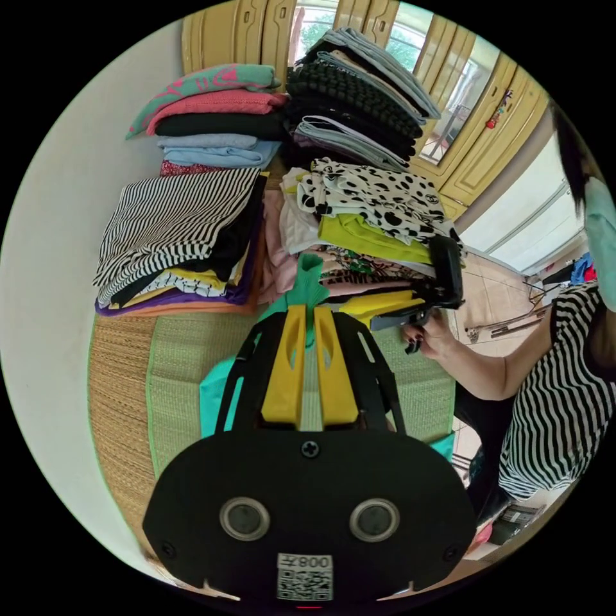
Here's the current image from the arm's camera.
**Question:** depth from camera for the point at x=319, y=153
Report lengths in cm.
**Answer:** 54.6cm

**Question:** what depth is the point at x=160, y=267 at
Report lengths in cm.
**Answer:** 25.2cm

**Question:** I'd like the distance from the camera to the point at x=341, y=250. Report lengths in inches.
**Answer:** 16.1in

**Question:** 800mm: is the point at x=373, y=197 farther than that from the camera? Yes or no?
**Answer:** no

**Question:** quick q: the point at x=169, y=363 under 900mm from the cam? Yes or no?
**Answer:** yes

